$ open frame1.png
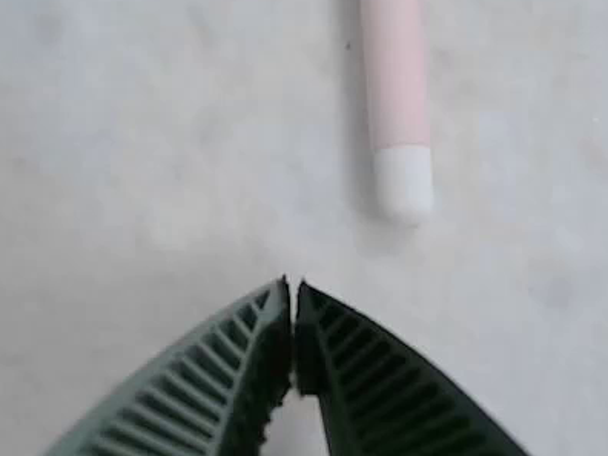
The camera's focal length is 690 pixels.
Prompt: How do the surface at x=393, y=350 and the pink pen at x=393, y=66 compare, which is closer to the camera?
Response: The surface at x=393, y=350.

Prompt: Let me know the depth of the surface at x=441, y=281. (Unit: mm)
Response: About 139 mm.

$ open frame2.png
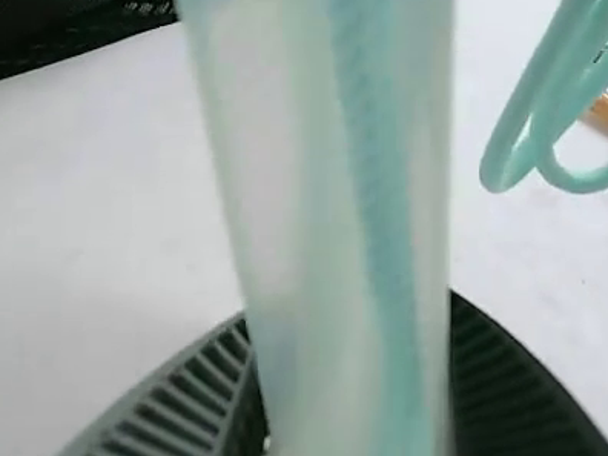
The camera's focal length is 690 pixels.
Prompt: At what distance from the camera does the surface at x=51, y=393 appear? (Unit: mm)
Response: About 273 mm.

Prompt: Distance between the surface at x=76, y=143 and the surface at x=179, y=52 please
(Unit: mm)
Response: About 93 mm.

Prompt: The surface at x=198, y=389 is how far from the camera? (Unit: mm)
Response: About 103 mm.

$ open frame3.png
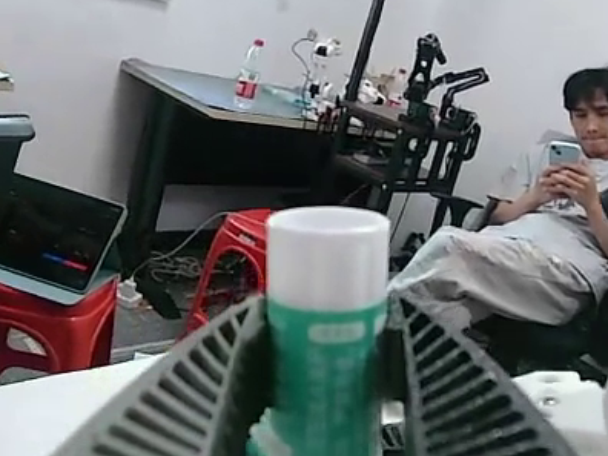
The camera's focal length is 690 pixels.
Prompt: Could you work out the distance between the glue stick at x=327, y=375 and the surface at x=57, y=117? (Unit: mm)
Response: About 2560 mm.

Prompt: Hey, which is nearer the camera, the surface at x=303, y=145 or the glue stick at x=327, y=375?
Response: The glue stick at x=327, y=375.

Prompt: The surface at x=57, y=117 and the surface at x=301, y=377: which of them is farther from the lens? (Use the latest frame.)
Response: The surface at x=57, y=117.

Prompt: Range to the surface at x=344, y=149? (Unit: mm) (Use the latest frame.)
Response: About 2432 mm.

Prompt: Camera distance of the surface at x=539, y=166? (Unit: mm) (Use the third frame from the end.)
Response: About 138 mm.

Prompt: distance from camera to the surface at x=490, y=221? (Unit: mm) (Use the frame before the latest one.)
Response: About 308 mm.

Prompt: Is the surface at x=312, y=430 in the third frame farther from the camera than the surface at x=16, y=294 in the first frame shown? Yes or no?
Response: No.

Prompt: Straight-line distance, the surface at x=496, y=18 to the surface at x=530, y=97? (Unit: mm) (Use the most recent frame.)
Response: About 392 mm.

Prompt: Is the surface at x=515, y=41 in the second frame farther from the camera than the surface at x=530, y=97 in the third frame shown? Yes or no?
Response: No.

